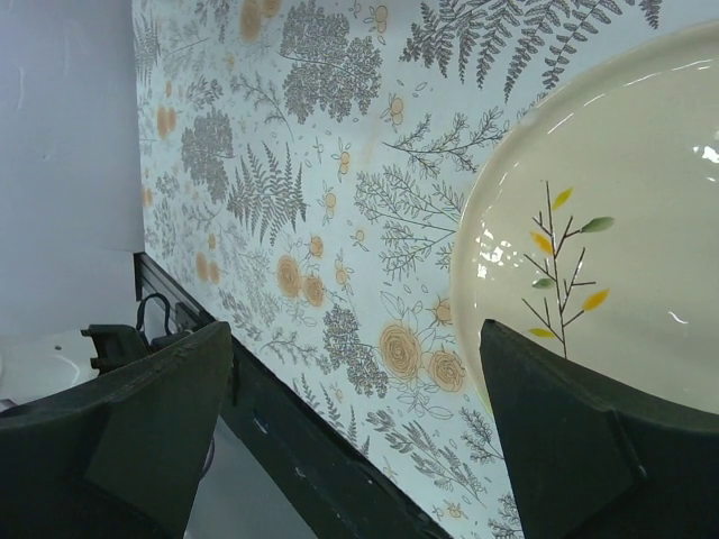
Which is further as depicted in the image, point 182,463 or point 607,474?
point 182,463

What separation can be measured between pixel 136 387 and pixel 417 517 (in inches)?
11.58

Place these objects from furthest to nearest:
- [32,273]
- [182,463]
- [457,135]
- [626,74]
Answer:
[32,273] → [457,135] → [626,74] → [182,463]

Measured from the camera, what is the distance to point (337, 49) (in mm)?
315

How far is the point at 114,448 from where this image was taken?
3.07 inches

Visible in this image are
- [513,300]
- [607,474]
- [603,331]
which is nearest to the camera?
[607,474]

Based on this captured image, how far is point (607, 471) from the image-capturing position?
7.3cm

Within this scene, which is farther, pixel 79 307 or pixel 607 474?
pixel 79 307

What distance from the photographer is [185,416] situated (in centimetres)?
10.9

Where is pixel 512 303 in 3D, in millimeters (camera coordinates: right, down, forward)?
(79, 15, 228)

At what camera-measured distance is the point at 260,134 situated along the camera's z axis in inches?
16.33

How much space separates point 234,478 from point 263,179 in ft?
1.373

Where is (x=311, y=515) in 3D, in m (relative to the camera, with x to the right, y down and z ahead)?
(-0.049, 0.245, 0.444)

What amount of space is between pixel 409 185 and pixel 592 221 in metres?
0.118

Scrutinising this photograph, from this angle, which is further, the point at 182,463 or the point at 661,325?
the point at 661,325

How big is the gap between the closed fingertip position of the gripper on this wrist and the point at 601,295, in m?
0.117

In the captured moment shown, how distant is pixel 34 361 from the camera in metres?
0.441

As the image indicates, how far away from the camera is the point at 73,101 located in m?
0.659

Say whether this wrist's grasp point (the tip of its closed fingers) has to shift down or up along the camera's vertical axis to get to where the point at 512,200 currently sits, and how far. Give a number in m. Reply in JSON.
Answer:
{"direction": "up", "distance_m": 0.056}

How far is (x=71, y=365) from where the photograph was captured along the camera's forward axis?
0.466m

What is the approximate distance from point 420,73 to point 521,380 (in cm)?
21.0

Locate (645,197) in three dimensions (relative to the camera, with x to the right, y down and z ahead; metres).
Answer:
(0.114, -0.031, 0.175)

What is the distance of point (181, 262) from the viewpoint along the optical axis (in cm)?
63.2

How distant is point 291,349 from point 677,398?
31.7 cm

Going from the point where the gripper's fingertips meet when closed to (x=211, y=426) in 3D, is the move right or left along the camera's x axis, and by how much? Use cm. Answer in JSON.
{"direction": "left", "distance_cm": 4.2}

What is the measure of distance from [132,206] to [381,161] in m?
0.623

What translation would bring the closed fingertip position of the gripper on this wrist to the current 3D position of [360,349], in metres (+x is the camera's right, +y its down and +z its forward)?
(0.002, 0.039, 0.195)
